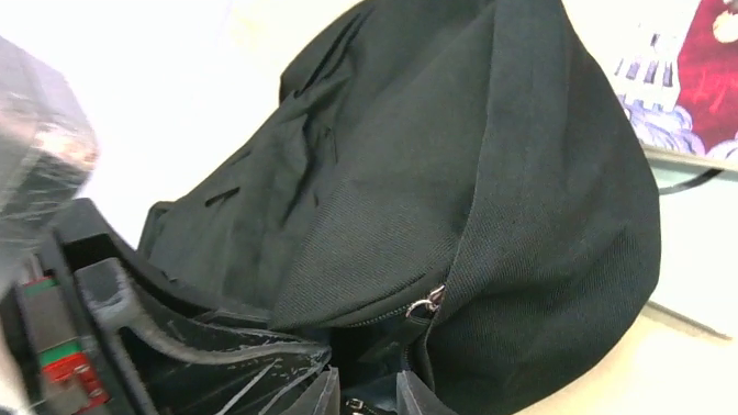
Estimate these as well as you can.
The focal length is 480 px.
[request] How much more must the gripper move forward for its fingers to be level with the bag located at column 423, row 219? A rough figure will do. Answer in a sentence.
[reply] The approach depth from the fingertips to the bag is about 69 mm.
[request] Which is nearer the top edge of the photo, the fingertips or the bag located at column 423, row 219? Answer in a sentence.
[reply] The bag located at column 423, row 219 is nearer the top of the photo than the fingertips.
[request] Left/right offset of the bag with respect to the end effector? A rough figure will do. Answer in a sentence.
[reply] The horizontal offset in the image from the tool tip to the bag is 22 mm right.
